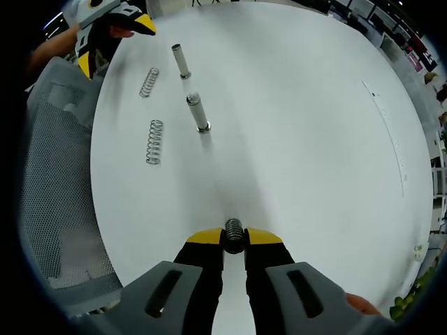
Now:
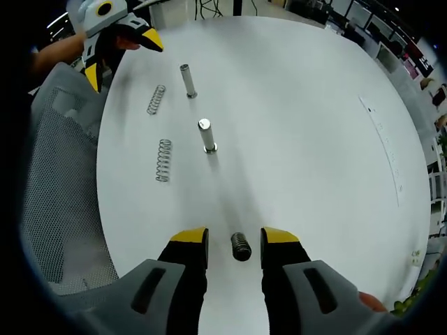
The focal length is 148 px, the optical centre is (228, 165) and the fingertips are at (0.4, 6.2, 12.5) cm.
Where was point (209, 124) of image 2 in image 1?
[199, 98]
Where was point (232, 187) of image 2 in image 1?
[227, 168]
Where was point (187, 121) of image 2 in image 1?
[180, 101]
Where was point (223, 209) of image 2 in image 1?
[217, 192]
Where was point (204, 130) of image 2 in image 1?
[193, 104]
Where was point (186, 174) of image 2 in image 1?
[177, 156]
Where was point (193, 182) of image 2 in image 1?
[184, 164]
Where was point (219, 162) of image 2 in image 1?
[213, 142]
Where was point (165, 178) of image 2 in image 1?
[155, 160]
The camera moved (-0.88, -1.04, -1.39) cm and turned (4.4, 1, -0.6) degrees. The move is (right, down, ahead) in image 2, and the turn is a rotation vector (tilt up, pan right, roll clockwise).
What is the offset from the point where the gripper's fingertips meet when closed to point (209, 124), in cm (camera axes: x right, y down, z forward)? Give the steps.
Match in image 1: (199, 98)
Lens distortion: too large to triangulate
Depth by eye ≈ 13.1 cm
Right of the camera = (x - centre x) × depth / focal length = (209 - 228) × 13.1 / 148 = -1.7 cm
Down from the camera = (y - centre y) × depth / focal length = (124 - 165) × 13.1 / 148 = -3.6 cm
From the fingertips = (right, down, depth) - fingertips = (-1.7, -3.6, 13.1) - (0.4, 6.2, 12.5) = (-2.1, -9.8, 0.6) cm
Between the fingers? no
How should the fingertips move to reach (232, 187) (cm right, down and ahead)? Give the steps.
Match in image 1: (227, 168)
Lens distortion: small
With the camera's turn undone = (227, 168) rotated by (-4.4, -1, 0.6) degrees = (224, 179)
Shift in x = 224 - 232 = -8 px, too small to triangulate
Depth by eye ≈ 17.0 cm
Right of the camera = (x - centre x) × depth / focal length = (232 - 228) × 17.0 / 148 = 0.5 cm
Down from the camera = (y - centre y) × depth / focal length = (187 - 165) × 17.0 / 148 = 2.5 cm
From the fingertips = (right, down, depth) - fingertips = (0.5, 2.5, 17.0) - (0.4, 6.2, 12.5) = (0.1, -3.7, 4.5) cm
Between the fingers? no
